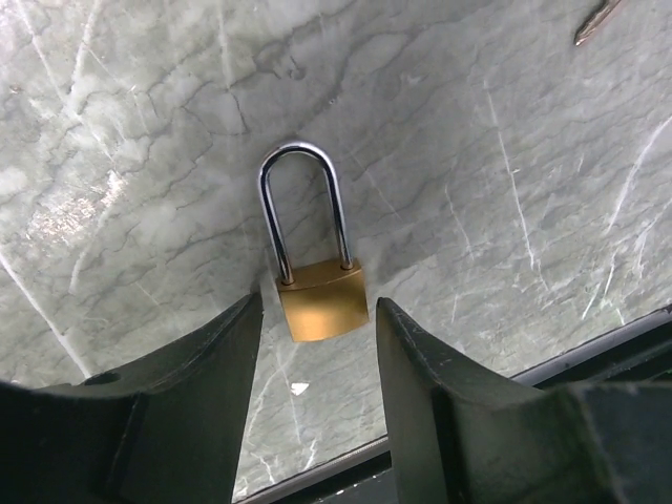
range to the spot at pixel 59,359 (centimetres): 14.7
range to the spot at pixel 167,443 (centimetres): 6.7
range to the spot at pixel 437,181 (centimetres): 13.8
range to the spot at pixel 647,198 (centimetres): 16.6
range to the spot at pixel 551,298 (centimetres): 19.1
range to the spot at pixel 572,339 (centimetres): 21.7
